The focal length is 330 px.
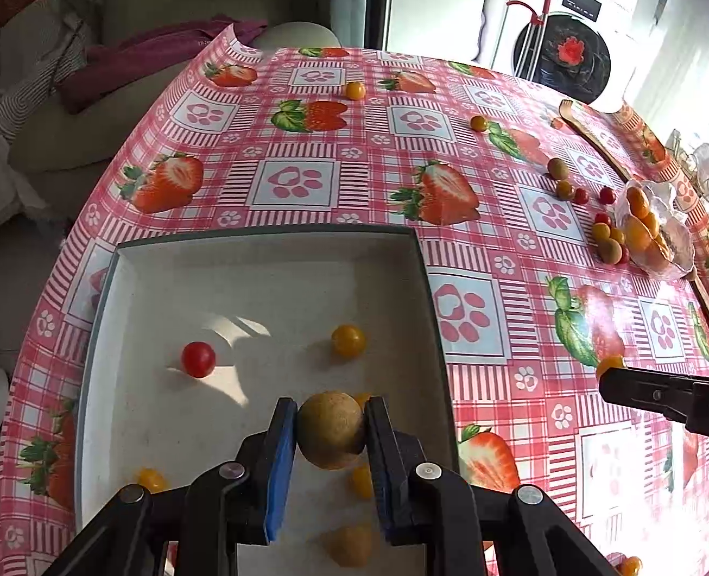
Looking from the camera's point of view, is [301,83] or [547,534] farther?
[301,83]

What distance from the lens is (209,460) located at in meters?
0.159

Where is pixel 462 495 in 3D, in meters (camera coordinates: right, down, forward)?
(0.026, 0.047, 0.064)

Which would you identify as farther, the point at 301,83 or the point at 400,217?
the point at 301,83

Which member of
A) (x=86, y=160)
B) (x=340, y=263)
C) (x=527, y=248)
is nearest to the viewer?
(x=340, y=263)

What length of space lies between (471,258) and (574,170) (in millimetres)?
253

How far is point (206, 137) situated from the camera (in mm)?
316

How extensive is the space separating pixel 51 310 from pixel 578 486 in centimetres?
38.5

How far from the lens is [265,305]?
8.38 inches

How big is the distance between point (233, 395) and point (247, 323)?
47 mm

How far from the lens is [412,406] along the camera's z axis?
0.186 metres

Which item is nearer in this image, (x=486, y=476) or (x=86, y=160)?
(x=486, y=476)

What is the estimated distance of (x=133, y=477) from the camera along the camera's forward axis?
146 mm

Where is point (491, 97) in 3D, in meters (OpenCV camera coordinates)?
(0.212, -0.296, 0.425)

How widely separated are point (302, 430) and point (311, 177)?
0.237 meters

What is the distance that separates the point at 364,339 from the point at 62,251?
0.706 ft

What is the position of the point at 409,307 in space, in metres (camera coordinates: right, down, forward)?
(0.035, 0.012, 0.214)

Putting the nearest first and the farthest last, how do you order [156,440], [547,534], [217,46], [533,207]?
[547,534] < [156,440] < [533,207] < [217,46]

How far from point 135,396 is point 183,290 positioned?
3.17 inches

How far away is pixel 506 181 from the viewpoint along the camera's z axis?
1.020 feet

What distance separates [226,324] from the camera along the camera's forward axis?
20.3 cm

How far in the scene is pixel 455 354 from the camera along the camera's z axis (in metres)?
0.209

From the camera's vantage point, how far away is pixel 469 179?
0.304 meters
